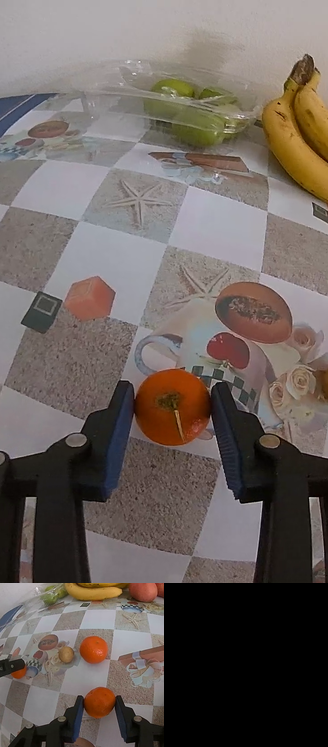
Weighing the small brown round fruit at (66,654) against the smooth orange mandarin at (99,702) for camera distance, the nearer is the smooth orange mandarin.
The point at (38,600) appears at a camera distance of 306 mm.
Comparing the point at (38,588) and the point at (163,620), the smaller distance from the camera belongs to the point at (163,620).
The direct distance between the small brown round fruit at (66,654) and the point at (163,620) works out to 202 mm.
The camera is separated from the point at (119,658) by 154 mm.
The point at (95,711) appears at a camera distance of 103 mm.
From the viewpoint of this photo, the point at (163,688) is 113 mm away.
